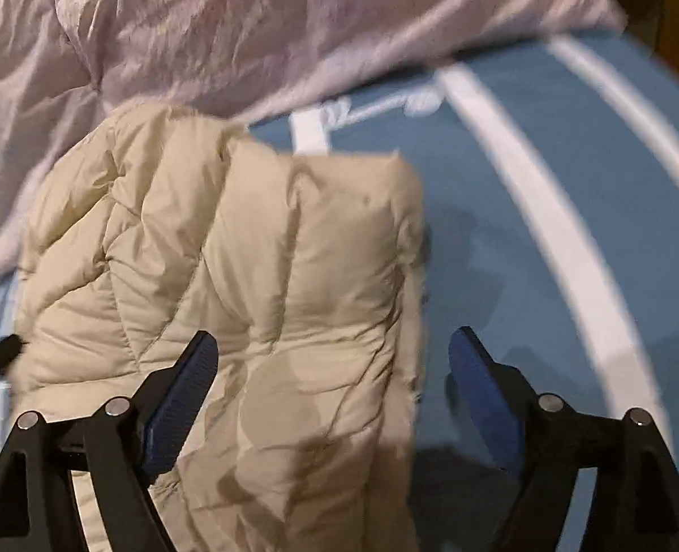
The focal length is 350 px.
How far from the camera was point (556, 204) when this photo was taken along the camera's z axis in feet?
0.551

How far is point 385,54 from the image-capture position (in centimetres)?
23.8

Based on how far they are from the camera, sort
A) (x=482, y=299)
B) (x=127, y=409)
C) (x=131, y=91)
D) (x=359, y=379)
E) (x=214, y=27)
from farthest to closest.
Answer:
1. (x=131, y=91)
2. (x=214, y=27)
3. (x=482, y=299)
4. (x=359, y=379)
5. (x=127, y=409)

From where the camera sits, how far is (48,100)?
271mm

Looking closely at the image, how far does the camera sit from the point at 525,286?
0.156 metres

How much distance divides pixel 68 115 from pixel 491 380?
477mm

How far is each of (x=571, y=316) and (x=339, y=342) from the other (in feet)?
0.365

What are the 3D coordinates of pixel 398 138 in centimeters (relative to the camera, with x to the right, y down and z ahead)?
(4.3, -9.7, 23.2)

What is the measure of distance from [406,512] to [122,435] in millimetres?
114

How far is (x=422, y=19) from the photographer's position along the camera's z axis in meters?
0.216

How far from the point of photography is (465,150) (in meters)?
0.207

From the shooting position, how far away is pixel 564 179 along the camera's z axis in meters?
0.172

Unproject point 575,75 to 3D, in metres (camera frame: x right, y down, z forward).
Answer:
(0.199, -0.160, 0.205)

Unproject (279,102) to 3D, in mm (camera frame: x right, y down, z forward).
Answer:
(-54, -152, 278)

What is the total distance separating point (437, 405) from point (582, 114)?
0.722 ft

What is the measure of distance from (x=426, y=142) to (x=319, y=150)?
0.082 meters

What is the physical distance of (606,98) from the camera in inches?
7.28

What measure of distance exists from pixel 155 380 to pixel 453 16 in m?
0.301

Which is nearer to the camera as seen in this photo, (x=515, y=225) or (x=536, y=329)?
(x=536, y=329)

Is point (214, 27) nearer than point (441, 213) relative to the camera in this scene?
No

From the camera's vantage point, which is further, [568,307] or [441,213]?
[441,213]

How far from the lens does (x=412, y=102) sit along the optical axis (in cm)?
24.4

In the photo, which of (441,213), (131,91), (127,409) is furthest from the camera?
(131,91)
